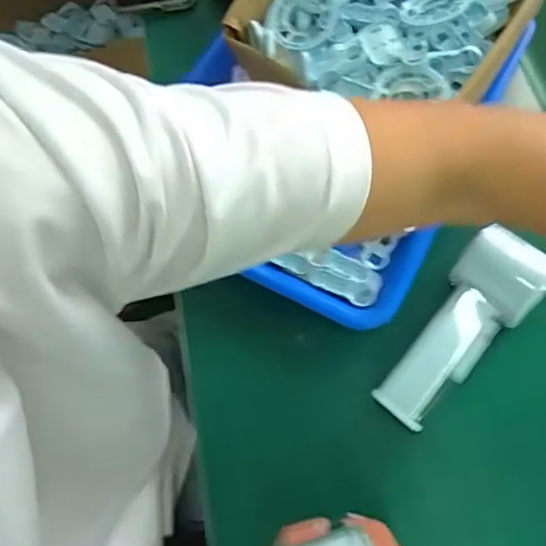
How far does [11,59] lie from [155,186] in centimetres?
5.5

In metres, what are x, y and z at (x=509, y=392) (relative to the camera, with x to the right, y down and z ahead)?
(0.171, 0.086, 0.356)

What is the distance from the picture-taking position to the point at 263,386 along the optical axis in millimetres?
400

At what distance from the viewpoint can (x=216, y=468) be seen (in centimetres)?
38.9

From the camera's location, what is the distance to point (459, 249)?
0.359 metres

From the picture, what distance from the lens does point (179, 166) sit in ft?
0.640

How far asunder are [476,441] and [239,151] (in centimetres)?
28.1

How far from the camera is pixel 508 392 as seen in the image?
356mm

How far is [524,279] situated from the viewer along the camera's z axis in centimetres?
33.4

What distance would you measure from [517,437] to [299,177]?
0.886 ft

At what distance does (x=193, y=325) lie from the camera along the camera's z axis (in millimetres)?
411

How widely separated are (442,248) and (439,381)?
9.3cm

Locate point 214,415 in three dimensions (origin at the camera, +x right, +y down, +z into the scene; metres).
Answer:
(-0.034, 0.098, 0.397)

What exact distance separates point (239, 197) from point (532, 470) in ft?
0.961

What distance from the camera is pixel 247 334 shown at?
0.407m

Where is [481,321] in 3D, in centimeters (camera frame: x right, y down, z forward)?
(14.7, 3.4, 34.5)

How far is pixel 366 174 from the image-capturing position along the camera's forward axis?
205mm
